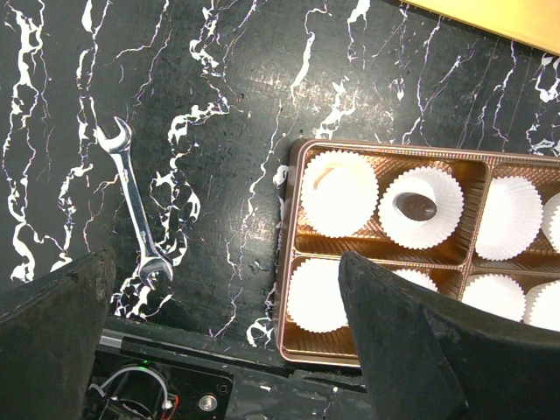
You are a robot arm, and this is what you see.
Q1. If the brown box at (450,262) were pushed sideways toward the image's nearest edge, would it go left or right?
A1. Right.

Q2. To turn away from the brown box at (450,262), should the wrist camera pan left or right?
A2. Left.

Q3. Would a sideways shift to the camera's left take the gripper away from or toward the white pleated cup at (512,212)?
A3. Away from.

